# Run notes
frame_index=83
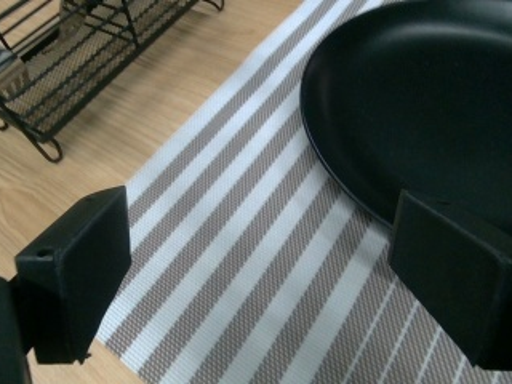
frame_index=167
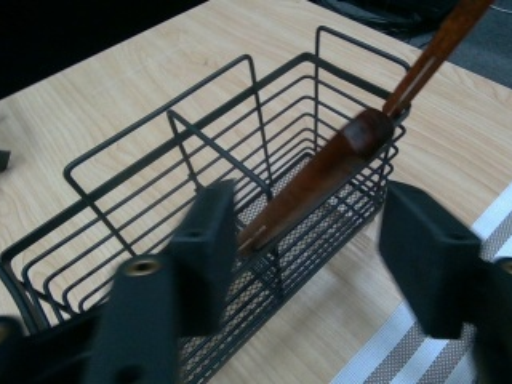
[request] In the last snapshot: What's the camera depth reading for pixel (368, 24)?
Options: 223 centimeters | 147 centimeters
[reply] 147 centimeters
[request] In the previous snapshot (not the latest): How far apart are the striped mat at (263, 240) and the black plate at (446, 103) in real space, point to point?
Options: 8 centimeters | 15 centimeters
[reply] 15 centimeters
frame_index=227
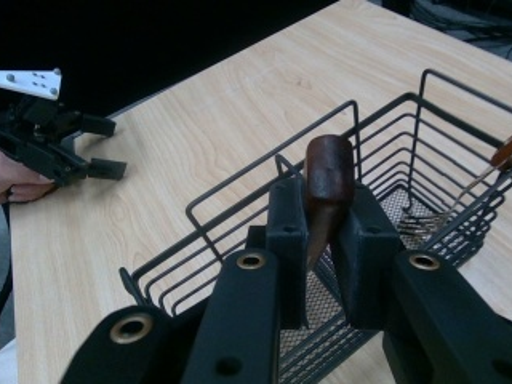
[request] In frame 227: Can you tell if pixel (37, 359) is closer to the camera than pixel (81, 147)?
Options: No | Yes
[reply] Yes
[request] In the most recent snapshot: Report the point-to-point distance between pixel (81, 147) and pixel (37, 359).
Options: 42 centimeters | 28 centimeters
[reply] 28 centimeters
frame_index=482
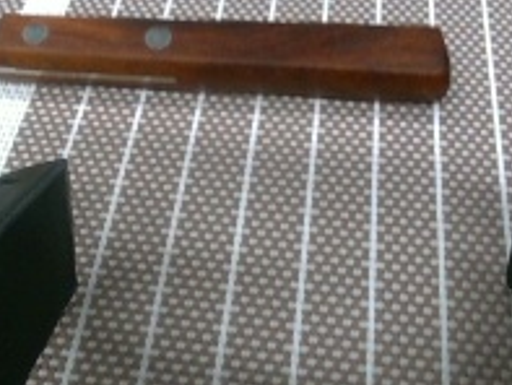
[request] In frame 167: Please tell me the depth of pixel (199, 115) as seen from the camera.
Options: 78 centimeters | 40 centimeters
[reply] 40 centimeters
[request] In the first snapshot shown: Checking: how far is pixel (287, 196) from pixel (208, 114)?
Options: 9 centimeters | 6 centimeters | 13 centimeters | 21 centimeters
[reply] 9 centimeters
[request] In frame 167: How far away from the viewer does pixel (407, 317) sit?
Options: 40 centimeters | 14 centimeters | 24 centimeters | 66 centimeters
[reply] 24 centimeters
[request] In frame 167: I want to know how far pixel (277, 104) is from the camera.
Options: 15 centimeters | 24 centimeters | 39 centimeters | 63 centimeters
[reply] 39 centimeters
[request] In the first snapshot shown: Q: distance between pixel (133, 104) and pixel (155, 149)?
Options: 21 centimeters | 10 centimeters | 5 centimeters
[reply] 5 centimeters
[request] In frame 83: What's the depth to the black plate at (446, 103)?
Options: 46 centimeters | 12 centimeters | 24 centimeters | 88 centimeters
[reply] 24 centimeters
